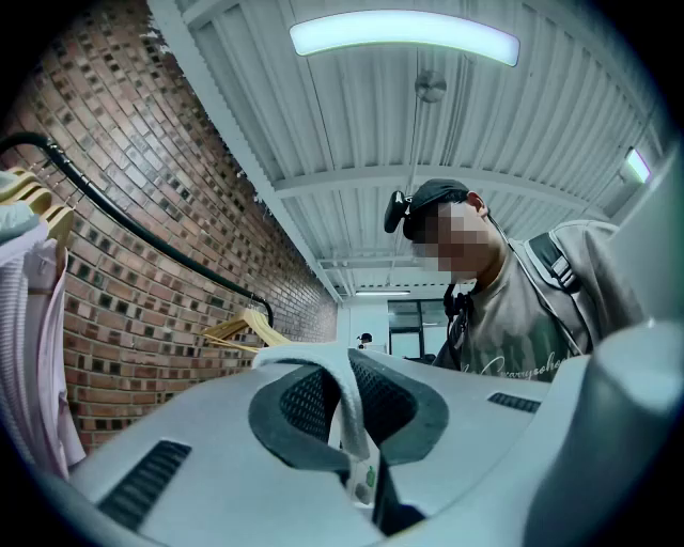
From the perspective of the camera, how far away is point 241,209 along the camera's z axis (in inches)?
39.84

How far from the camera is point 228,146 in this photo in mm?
797

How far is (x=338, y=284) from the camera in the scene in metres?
3.906

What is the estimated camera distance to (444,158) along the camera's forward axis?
4.002 ft

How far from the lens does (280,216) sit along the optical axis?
5.166ft

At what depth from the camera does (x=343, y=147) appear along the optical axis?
125.9 centimetres

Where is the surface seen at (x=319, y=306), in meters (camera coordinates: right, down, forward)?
(-0.404, 0.594, 2.774)

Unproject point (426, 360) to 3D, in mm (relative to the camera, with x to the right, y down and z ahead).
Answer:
(1904, 1987, 3119)

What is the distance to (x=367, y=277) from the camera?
3691 millimetres

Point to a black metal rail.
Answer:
(128,219)

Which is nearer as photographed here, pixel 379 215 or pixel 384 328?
pixel 379 215

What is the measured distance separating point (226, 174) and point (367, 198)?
4.711 ft

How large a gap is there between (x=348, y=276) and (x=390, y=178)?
82.97 inches

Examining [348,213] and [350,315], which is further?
[350,315]

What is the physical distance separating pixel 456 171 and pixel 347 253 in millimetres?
2050

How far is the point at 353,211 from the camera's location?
6.465 feet

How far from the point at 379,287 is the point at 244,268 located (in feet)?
11.070

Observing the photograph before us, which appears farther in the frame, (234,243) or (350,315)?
(350,315)
